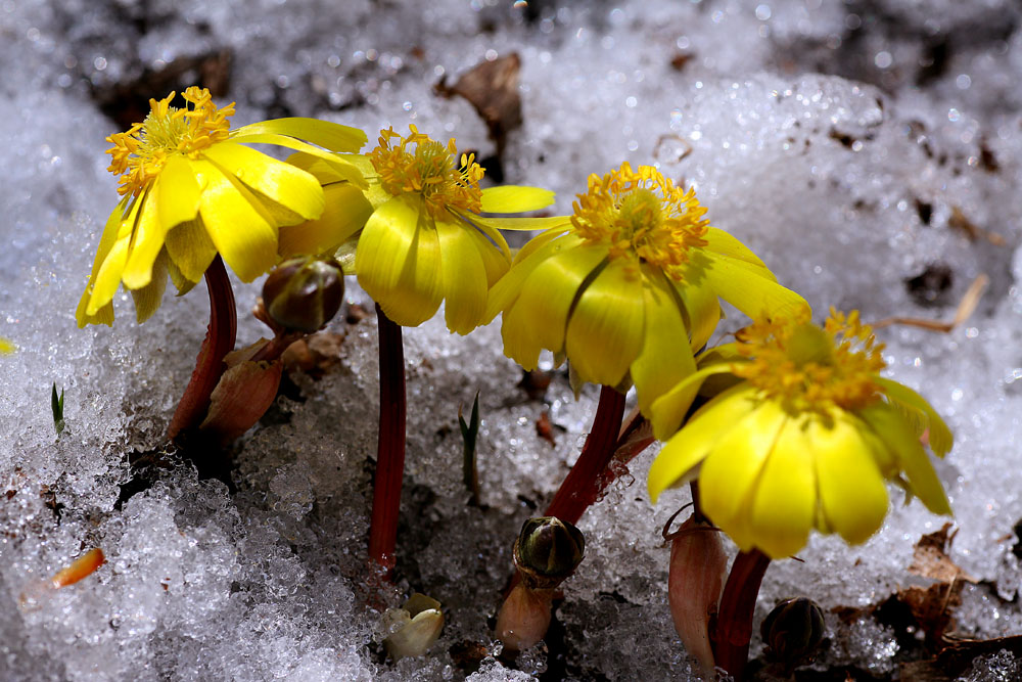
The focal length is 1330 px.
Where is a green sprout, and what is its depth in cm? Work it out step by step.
Pixel: (470, 450)
Opposite edges: (473, 505), (476, 392)
Size in the image = sqrt((476 - 473)**2 + (505 - 392)**2) = 113 px
True size ~ 1.9 cm
Distance from the camera = focal length * true size / size in the image = 1330 * 1.9 / 113 = 22.4 cm
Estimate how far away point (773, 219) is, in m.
0.275
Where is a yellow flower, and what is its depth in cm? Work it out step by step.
Pixel: (630, 285)
Opposite edges: (489, 313), (761, 261)
Size in the image = sqrt((761 - 489)**2 + (313 - 261)**2) = 277 px
True size ~ 3.8 cm
Distance from the camera = focal length * true size / size in the image = 1330 * 3.8 / 277 = 18.2 cm
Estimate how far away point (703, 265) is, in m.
0.186
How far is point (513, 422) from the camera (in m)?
0.244
